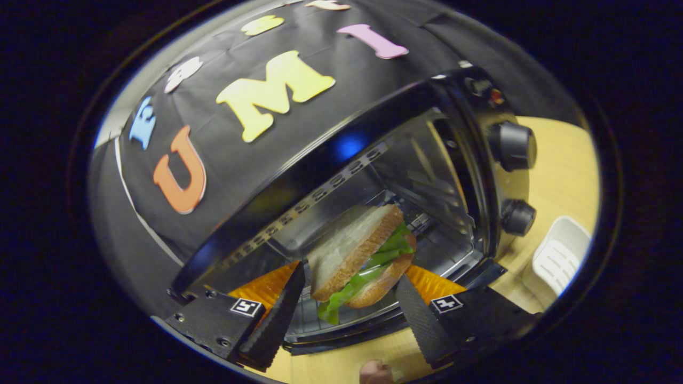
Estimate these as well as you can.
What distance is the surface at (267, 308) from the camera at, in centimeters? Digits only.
7
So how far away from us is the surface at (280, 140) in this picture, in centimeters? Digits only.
47
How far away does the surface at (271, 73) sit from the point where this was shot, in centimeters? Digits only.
40
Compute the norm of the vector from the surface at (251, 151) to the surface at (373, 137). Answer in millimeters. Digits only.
512
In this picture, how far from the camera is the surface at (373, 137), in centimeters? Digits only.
7
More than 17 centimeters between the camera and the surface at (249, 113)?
Yes
